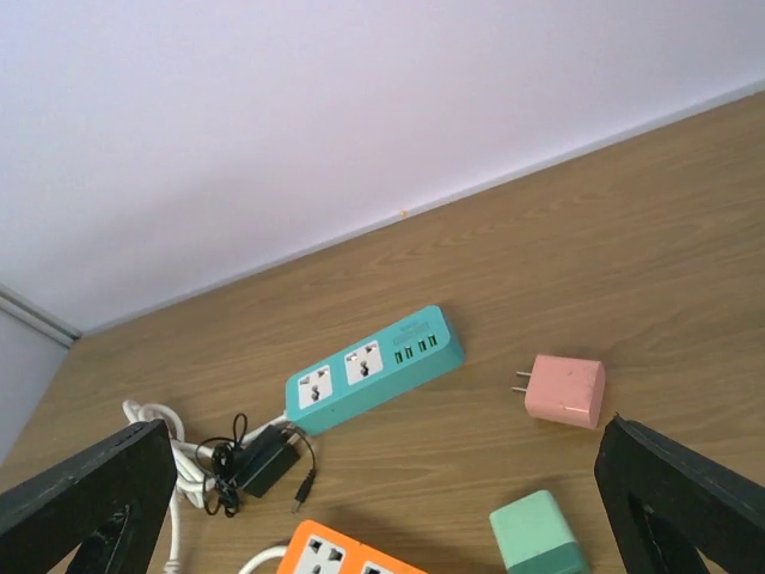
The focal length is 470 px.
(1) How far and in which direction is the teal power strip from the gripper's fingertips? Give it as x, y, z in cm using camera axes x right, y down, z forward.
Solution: -0.9, 3.4, 29.2
